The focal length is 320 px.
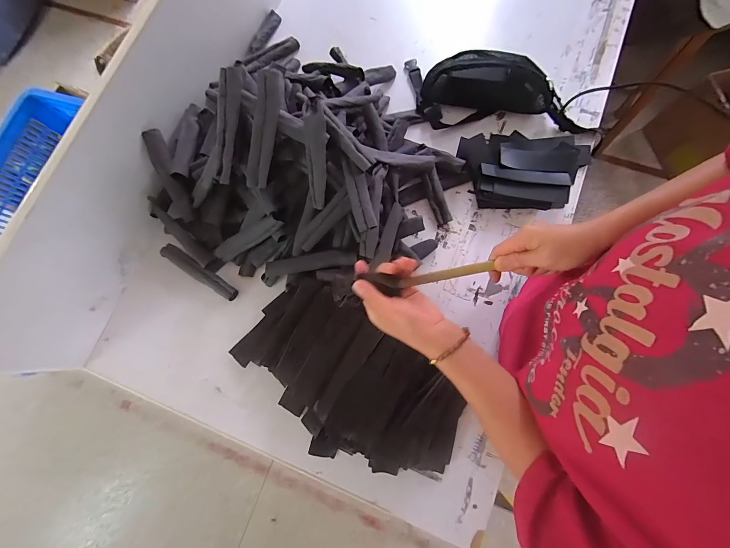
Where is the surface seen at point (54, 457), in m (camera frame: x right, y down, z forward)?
(-1.391, 0.822, 1.438)

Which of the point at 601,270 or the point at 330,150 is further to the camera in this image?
the point at 330,150

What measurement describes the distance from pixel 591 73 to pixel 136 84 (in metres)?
1.231

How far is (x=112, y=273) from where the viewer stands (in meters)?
0.692

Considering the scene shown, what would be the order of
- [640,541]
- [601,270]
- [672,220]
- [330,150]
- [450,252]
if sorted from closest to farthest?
[640,541] → [672,220] → [601,270] → [330,150] → [450,252]

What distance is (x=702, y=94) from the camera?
1.331 meters

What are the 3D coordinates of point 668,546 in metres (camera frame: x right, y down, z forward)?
(0.180, 0.162, 0.191)

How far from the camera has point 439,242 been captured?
2.331ft

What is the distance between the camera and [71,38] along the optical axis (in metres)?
1.943

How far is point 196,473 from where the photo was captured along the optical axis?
1.394 meters

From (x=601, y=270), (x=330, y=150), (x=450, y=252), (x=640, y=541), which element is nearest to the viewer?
(x=640, y=541)

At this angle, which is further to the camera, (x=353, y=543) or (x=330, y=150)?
(x=353, y=543)

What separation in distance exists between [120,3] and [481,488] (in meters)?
2.859

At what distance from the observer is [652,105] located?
1415 mm

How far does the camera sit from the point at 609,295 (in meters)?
0.286

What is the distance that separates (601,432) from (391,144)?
25.66 inches

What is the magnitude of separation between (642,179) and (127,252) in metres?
2.057

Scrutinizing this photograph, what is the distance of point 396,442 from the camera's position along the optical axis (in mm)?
524

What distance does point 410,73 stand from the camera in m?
0.804

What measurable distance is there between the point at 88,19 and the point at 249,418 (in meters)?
2.606

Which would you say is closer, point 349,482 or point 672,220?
point 672,220

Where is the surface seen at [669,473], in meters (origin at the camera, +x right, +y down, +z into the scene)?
(0.189, 0.124, 0.200)

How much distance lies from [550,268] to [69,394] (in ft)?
6.552
